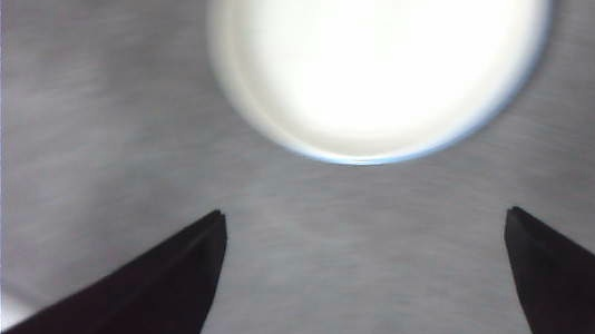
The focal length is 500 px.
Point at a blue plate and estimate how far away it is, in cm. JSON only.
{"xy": [334, 158], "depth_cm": 30.9}
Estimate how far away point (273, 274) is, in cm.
31.7
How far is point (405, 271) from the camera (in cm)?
29.7
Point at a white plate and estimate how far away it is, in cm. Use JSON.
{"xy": [379, 7], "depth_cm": 34.3}
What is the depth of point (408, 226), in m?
0.30
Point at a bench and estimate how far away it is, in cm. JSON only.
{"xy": [100, 7], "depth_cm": 41.1}
